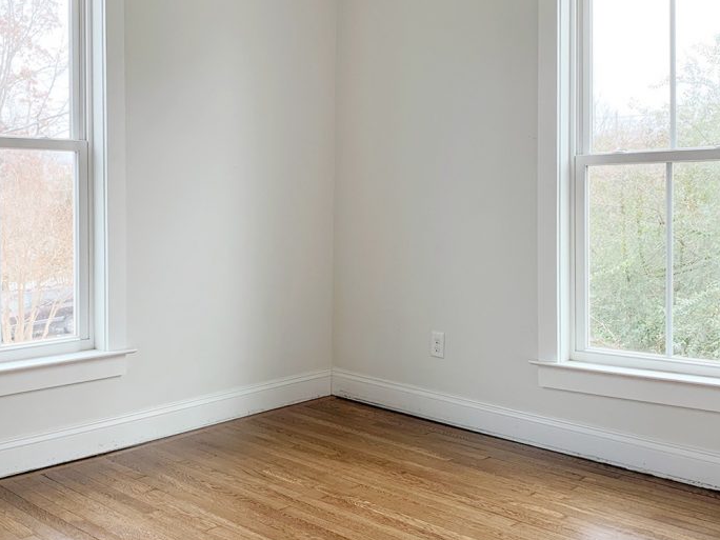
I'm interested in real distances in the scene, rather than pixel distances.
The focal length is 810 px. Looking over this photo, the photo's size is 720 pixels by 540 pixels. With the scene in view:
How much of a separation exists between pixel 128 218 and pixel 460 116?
65.3 inches

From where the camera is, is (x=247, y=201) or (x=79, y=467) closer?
(x=79, y=467)

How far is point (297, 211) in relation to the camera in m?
4.38

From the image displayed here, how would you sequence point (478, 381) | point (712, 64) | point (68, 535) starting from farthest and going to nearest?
point (478, 381) → point (712, 64) → point (68, 535)

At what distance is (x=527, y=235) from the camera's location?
149 inches

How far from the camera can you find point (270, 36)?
414 cm

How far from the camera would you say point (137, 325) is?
3.64 meters

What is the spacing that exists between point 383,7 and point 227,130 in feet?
3.56

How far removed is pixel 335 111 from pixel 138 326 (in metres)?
1.70

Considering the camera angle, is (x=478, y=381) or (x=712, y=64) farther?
(x=478, y=381)

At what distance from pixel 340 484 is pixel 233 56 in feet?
6.89

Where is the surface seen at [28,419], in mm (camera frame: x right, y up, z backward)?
(-1349, -610, -3271)

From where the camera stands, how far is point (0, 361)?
323 cm

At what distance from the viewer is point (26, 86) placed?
324 centimetres

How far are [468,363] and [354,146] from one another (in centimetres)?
133

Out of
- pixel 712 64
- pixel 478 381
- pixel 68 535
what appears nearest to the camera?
pixel 68 535

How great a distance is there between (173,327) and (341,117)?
5.08ft

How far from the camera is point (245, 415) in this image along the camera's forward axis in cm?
416

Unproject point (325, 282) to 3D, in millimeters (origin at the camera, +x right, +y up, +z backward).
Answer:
(-194, -70, -4575)

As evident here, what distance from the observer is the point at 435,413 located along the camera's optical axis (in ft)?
13.7

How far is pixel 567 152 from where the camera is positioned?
369 cm

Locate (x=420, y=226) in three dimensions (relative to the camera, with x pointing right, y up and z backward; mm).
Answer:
(307, 222, -4192)
